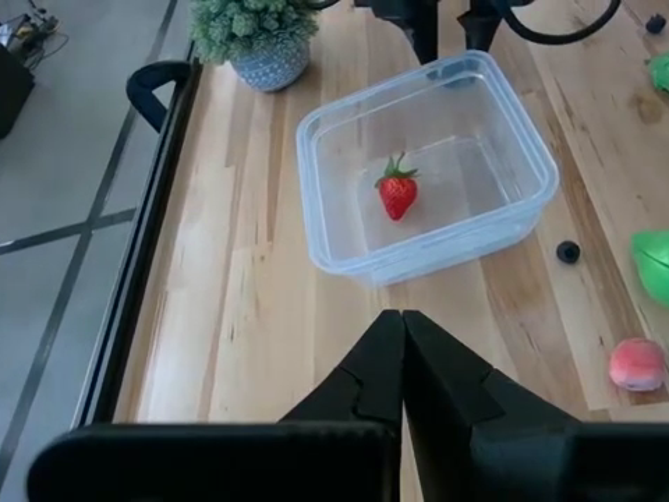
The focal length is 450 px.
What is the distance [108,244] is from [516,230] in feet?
7.08

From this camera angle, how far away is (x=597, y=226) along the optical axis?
0.989ft

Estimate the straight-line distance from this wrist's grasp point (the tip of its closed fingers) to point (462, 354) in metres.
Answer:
0.03

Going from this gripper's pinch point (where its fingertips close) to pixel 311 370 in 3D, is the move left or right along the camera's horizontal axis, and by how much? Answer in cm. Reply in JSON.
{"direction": "left", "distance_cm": 3.4}

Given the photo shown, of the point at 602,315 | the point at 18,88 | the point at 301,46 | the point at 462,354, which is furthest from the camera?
the point at 18,88

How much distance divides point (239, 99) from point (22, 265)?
224.4cm

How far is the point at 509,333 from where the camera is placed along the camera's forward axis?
0.29 m

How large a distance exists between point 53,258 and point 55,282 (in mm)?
160

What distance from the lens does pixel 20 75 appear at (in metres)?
3.36

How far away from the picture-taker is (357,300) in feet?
1.14

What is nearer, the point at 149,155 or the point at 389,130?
the point at 389,130

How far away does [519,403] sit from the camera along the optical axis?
0.06 meters

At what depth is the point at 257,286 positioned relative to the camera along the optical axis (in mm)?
394

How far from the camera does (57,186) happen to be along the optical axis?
2583 mm

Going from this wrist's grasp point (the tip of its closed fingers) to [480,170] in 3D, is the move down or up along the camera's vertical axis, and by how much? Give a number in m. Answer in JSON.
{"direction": "up", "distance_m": 0.087}

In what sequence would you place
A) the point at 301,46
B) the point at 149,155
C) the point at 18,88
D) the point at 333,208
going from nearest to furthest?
the point at 333,208 → the point at 301,46 → the point at 149,155 → the point at 18,88

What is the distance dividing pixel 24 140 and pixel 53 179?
68.3cm

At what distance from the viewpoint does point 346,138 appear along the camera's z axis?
402 millimetres

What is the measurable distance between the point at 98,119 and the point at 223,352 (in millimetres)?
2946

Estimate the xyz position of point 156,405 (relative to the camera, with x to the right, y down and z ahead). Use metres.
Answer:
(-0.141, 0.123, 0.369)

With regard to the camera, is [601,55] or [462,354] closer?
[462,354]

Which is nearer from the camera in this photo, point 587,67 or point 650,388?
point 650,388

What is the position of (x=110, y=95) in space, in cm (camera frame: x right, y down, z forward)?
(-141.0, -98.4, 295.6)

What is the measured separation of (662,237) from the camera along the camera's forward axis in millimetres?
245

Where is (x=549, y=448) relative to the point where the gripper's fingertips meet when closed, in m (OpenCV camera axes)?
(0.001, -0.002, -0.070)

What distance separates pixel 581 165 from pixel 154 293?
1.280ft

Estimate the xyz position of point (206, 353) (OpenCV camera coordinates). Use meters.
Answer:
(-0.104, 0.084, 0.378)
